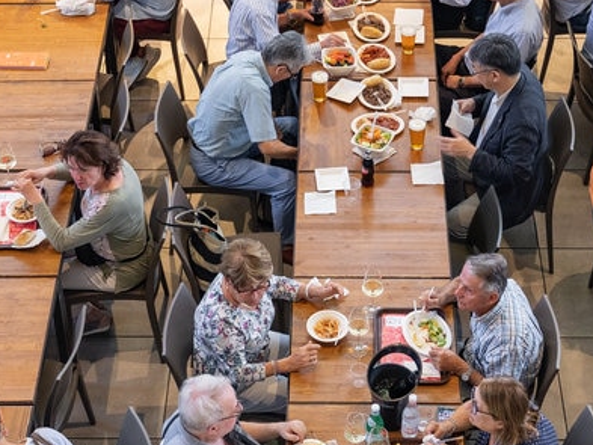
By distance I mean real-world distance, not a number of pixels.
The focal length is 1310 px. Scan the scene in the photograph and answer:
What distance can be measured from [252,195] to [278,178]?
307 mm

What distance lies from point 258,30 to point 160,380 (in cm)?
223

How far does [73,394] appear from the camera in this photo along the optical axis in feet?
22.4

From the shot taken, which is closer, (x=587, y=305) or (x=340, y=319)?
(x=340, y=319)

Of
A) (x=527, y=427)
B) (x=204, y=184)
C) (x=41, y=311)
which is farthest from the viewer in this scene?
(x=204, y=184)

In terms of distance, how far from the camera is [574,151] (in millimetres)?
8931

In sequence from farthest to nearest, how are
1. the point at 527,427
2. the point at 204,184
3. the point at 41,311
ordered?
the point at 204,184 > the point at 41,311 > the point at 527,427

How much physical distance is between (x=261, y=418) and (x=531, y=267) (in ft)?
7.73

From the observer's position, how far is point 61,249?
6844 millimetres

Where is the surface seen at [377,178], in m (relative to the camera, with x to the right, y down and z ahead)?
(0.45, -0.24, 7.22)

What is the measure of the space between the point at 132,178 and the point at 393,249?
1445 mm

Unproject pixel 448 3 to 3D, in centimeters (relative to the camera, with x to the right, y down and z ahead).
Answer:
(103, -147, 875)

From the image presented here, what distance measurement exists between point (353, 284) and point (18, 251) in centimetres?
176

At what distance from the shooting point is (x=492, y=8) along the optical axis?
8.94 m

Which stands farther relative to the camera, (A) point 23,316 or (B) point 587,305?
(B) point 587,305

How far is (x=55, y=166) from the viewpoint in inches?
287

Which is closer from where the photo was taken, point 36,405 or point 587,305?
point 36,405

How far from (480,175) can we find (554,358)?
1525mm

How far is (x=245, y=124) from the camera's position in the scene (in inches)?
299

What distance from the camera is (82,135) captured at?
266 inches

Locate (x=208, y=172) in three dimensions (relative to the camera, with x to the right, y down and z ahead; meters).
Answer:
(-0.52, -0.30, 7.76)

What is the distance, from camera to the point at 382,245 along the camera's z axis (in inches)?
268

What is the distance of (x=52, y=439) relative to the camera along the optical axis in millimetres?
5602
